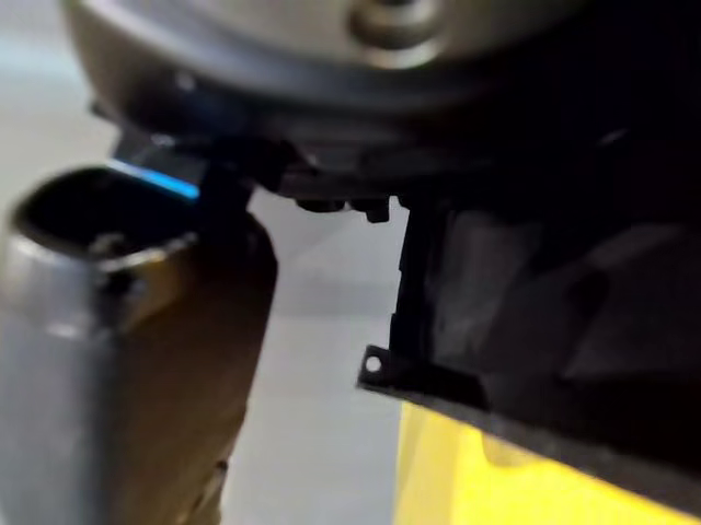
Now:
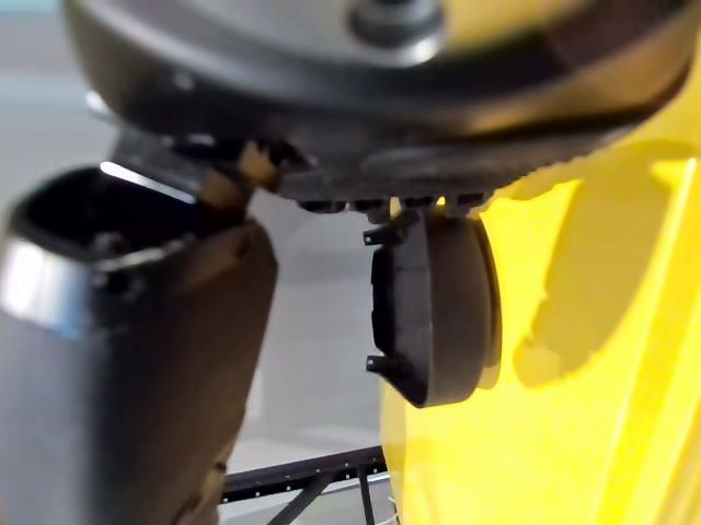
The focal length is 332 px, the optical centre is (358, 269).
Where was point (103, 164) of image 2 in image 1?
on the gripper
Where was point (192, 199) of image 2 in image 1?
moved
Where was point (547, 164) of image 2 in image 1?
moved
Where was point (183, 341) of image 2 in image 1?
on the gripper
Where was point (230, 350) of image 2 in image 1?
on the gripper
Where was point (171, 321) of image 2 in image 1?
on the gripper
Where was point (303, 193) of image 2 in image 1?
on the gripper
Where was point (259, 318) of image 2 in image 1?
on the gripper
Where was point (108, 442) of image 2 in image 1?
on the gripper
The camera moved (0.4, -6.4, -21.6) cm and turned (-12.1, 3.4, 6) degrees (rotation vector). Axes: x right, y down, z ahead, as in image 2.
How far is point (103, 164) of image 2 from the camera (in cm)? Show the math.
Match in image 1: it moves with the camera, so can't triangulate
Depth by eye ≈ 5.1 cm
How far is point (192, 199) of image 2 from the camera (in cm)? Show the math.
Match in image 1: it moved, so can't triangulate
Depth by eye ≈ 5.1 cm
